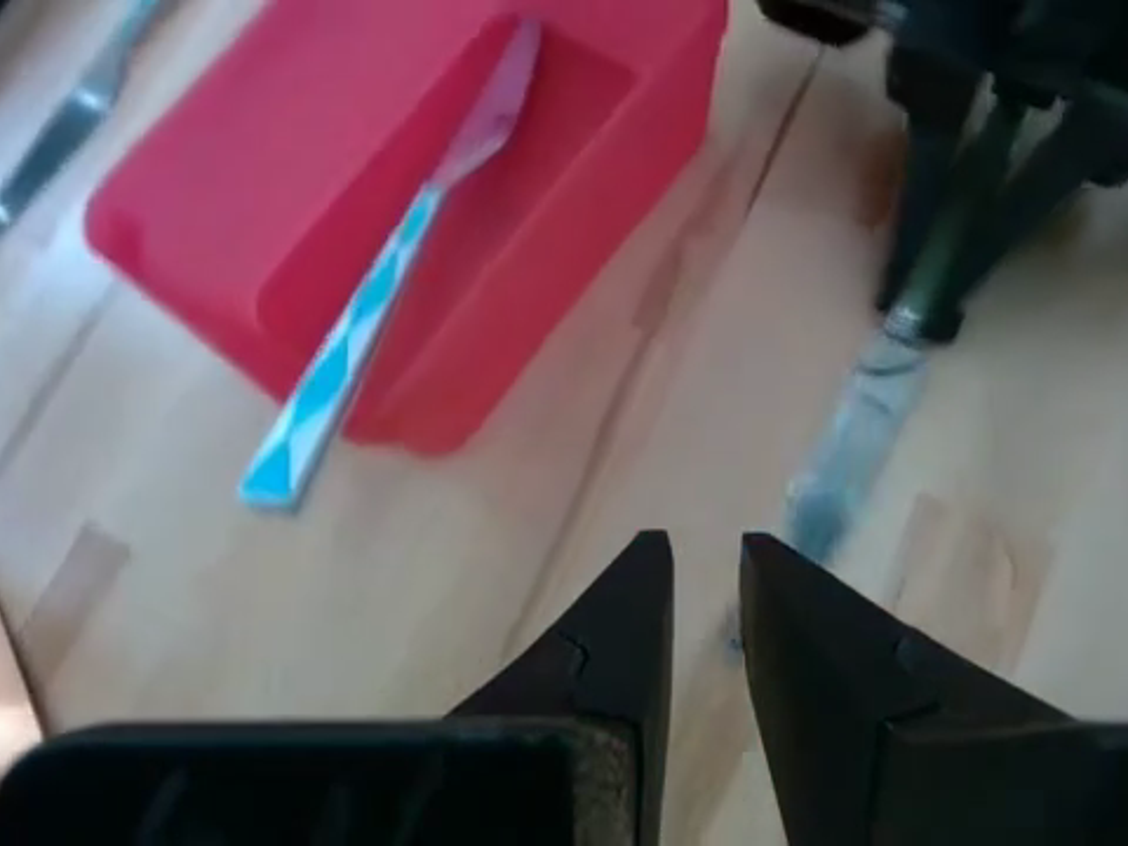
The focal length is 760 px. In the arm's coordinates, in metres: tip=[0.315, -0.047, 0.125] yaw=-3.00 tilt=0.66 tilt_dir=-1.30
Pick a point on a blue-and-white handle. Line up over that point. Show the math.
Blue-and-white handle: at (278, 478)
Spot straight below the gripper: (713, 620)
Error right in the picture ≈ -0.099 m
Error up in the picture ≈ 0.027 m
Picture right, in the arm's axes = (cos(yaw), sin(yaw)) = (cos(-3.00), sin(-3.00)) = (-0.990, -0.141)
Picture up, in the arm's axes = (-sin(yaw), cos(yaw)) = (0.141, -0.990)
Move = error right × picture right + error up × picture up = -0.099 × (-0.990, -0.141) + 0.027 × (0.141, -0.990) = (0.102, -0.013) m
New position = tip + move = (0.315, -0.047) + (0.102, -0.013) = (0.417, -0.060) m
Length of the move = √(0.102² + (-0.013)²) = 0.103 m
Lined up before the move (within 0.02 m)? 0.103 ≥ 0.02, so no
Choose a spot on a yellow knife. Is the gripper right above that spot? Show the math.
Yellow knife: at (10, 717)
Spot straight below the gripper: (713, 620)
Error right in the picture ≈ -0.239 m
Error up in the picture ≈ -0.032 m
Picture right, in the arm's axes = (cos(yaw), sin(yaw)) = (cos(-3.00), sin(-3.00)) = (-0.990, -0.141)
Picture up, in the arm's axes = (-sin(yaw), cos(yaw)) = (0.141, -0.990)
Move = error right × picture right + error up × picture up = -0.239 × (-0.990, -0.141) + (-0.032) × (0.141, -0.990) = (0.232, 0.065) m
New position = tip + move = (0.315, -0.047) + (0.232, 0.065) = (0.547, 0.018) m
Length of the move = √(0.232² + 0.065²) = 0.241 m
Lined up (within 0.02 m)? 0.241 ≥ 0.02, so no
